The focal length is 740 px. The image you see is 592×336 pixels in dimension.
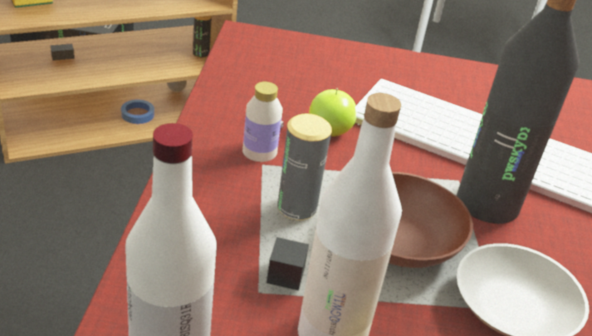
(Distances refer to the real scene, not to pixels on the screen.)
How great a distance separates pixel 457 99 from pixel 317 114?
28.8 cm

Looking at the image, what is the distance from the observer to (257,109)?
99.2 cm

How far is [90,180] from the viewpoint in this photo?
2056 millimetres

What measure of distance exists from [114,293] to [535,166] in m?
0.54

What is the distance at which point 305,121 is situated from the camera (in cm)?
88.8

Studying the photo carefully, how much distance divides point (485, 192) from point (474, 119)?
22.5 cm

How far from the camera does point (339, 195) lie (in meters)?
0.67

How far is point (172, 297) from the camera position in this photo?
61.1cm

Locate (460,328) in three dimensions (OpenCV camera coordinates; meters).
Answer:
(0.185, 0.181, 0.836)

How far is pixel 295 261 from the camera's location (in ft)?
2.73

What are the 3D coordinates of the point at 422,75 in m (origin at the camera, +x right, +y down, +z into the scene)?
(0.219, -0.160, 1.284)

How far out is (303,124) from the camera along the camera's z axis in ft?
2.90

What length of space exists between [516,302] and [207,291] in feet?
1.36

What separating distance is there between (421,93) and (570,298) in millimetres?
452

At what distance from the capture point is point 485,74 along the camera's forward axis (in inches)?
51.64

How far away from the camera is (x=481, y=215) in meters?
0.99

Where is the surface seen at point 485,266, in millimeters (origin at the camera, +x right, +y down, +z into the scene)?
(230, 119, 900)

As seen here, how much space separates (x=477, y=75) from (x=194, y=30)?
3.607ft
